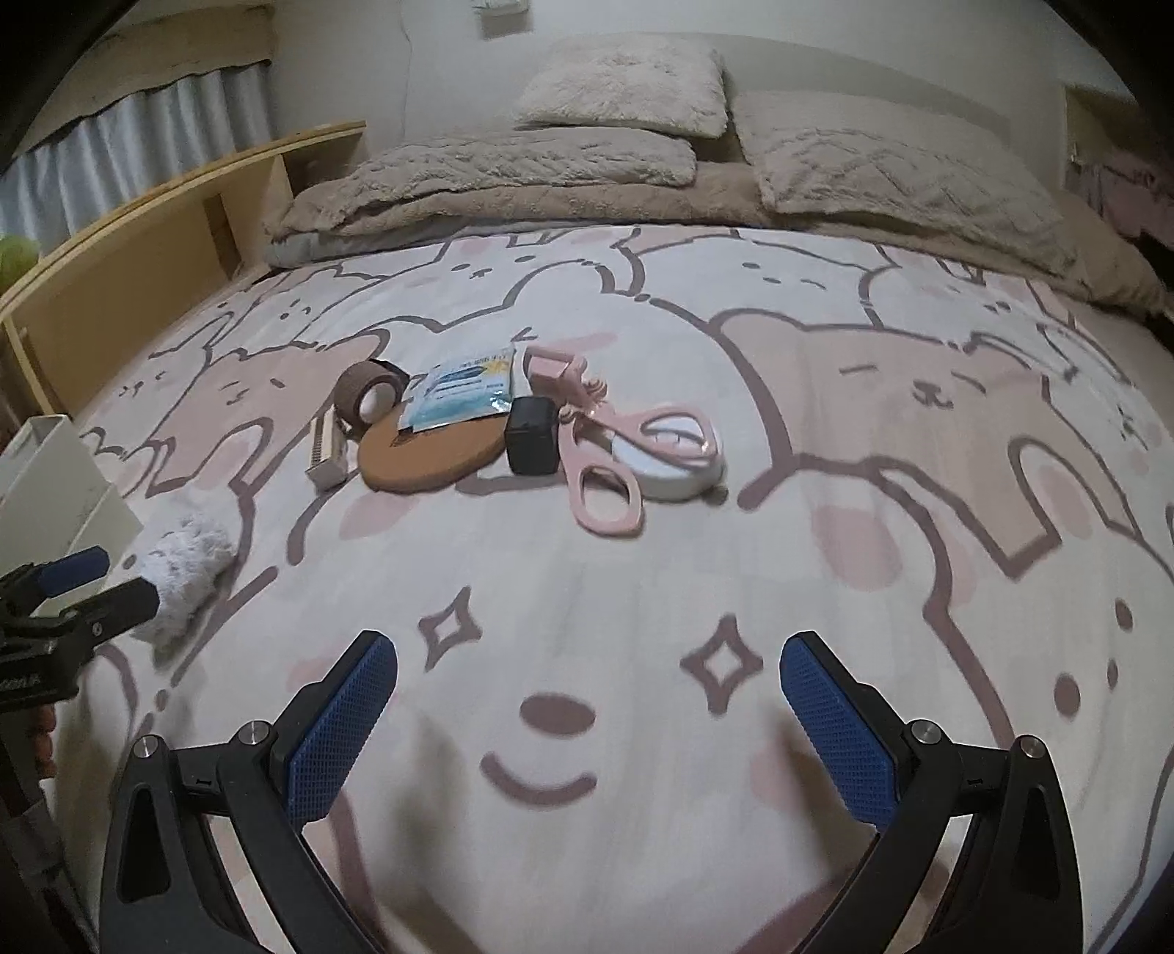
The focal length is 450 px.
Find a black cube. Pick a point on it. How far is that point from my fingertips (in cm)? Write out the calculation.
Where the fingertips would meet: at (595, 630), depth ≈ 12.9 cm
Black cube: at (532, 428), depth ≈ 20.5 cm
Ahead = object depth − fingertip depth = 20.5 − 12.9 = 7.6 cm
Right of the fingertips ≈ -2.8 cm
Down from the fingertips ≈ -7.2 cm
Total distance = √(ahead² + right² + down²) = √(7.6² + (-2.8)² + (-7.2)²) = 10.8 cm
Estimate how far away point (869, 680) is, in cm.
12.5
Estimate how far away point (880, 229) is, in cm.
48.8
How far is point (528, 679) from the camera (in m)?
0.142
